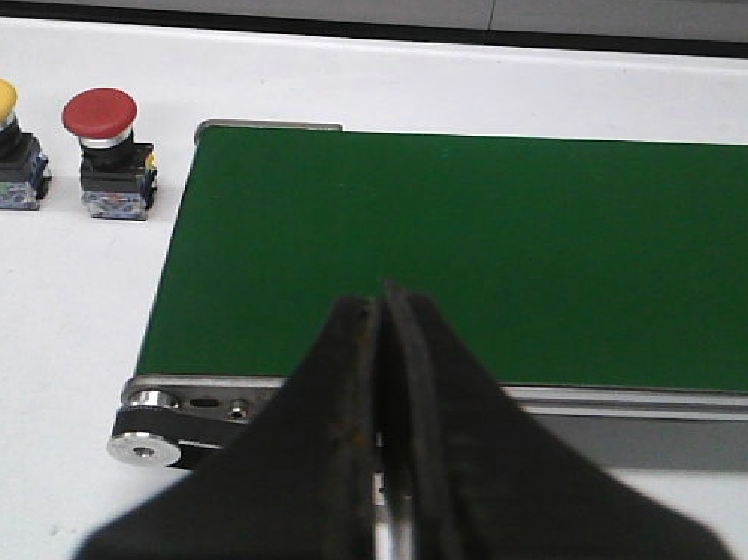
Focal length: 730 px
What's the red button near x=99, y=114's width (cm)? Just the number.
3.8
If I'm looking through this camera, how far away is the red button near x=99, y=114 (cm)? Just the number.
39.7
